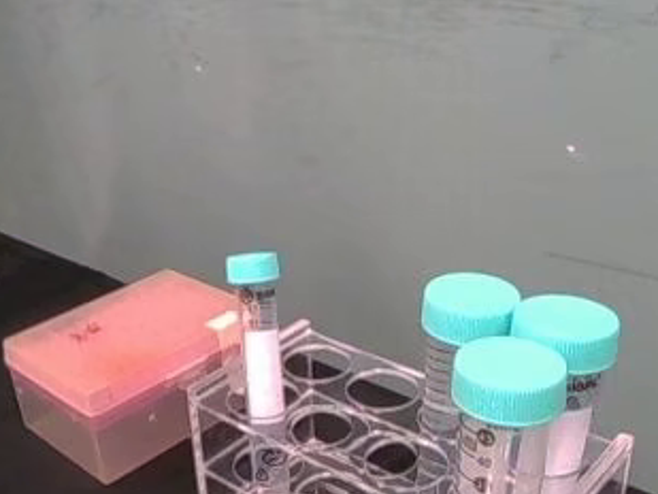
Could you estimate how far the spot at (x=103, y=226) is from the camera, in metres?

1.13

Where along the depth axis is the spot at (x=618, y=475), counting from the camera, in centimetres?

32

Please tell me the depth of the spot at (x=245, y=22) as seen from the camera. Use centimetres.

84

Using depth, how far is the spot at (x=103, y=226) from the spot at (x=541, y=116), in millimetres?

658

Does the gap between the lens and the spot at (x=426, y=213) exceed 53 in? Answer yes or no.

No.

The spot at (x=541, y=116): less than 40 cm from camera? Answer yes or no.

No.

